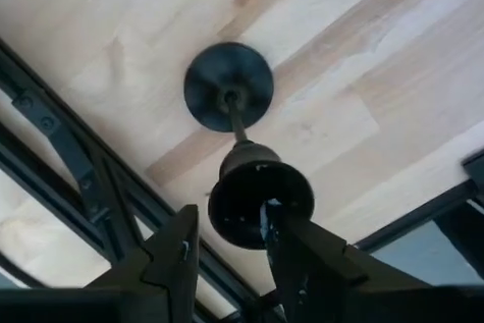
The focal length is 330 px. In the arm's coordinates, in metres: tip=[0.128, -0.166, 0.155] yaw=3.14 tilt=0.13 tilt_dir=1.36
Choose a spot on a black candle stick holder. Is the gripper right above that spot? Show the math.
Black candle stick holder: pixel (227, 83)
Where the gripper would land: (227, 212)
Gap right in the image: about 0.008 m
Gap up in the image: about 0.002 m
Image right, in the arm's axes = (cos(yaw), sin(yaw)) = (cos(3.14), sin(3.14)) = (-1.000, 0.002)
Image up, in the arm's axes = (-sin(yaw), cos(yaw)) = (-0.002, -1.000)
Move = gap right * image right + gap up * image up = 0.008 * (-1.000, 0.002) + 0.002 * (-0.002, -1.000) = (-0.008, -0.002) m
Goal = tip + move = (0.128, -0.166) + (-0.008, -0.002) = (0.120, -0.168) m
Length of the move = sqrt((-0.008)^2 + (-0.002)^2) = 0.008 m
Lined up (within 0.02 m)? 0.008 < 0.02, so yes
